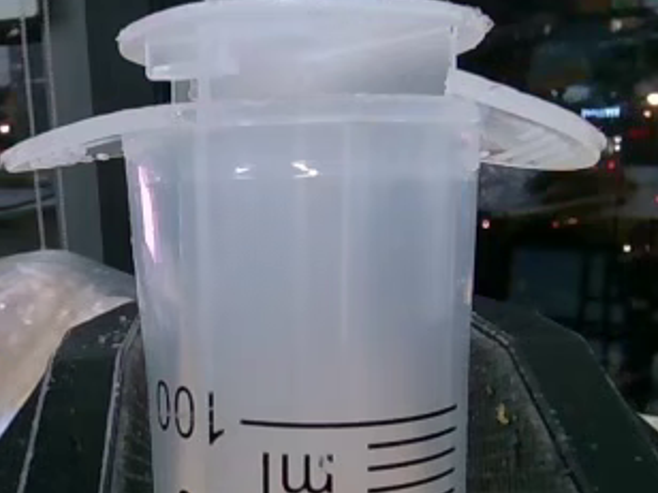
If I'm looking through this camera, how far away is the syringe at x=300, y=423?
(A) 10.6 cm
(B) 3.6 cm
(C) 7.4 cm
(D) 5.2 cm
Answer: C
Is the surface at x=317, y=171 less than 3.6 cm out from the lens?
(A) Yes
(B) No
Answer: B
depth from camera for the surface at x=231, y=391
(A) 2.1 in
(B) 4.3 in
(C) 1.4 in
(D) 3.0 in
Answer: D
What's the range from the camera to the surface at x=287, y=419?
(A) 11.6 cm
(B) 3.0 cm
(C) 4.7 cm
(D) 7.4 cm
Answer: D
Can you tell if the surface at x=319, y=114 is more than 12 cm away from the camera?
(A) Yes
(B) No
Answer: B
